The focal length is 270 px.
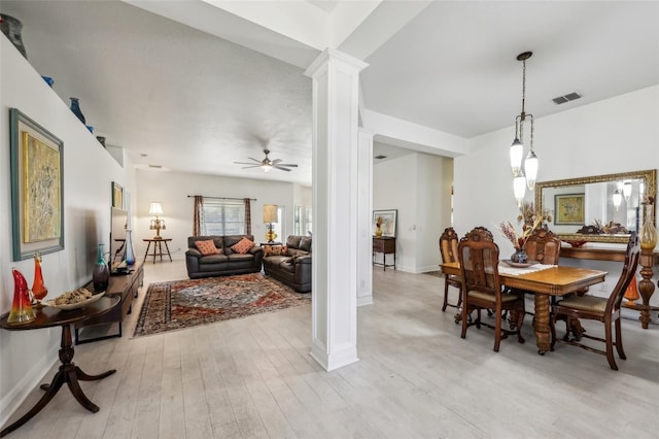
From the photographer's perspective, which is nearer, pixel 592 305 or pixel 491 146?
pixel 592 305

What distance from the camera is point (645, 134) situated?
329cm

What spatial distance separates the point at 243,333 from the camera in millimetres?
2846

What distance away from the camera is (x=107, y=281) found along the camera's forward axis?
9.28ft

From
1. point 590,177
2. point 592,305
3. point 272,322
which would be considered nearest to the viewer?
point 592,305

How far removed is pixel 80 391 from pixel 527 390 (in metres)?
2.93

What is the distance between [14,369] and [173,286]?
3.07 metres

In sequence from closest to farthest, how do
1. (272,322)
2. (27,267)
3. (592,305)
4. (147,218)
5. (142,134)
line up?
1. (27,267)
2. (592,305)
3. (272,322)
4. (142,134)
5. (147,218)

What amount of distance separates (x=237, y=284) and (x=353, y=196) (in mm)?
3473

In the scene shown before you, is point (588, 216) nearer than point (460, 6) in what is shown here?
No

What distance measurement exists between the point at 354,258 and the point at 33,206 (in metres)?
2.40

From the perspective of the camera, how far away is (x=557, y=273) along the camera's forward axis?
2586 mm

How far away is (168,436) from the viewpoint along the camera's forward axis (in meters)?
1.49

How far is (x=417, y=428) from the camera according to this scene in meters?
1.55

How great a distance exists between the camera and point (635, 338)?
273 cm

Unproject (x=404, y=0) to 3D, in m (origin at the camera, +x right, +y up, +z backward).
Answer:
(0.45, 1.33, -1.66)

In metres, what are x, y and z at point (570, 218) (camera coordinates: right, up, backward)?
(3.49, 0.01, -3.96)

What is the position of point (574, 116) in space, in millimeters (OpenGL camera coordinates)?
(3429, 1436, -3846)

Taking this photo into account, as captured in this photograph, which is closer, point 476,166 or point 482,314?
point 482,314

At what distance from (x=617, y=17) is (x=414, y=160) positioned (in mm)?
4061

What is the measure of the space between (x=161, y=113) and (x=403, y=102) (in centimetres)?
338

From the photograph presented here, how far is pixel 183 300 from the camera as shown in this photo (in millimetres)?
3959

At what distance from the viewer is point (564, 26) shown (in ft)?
7.29
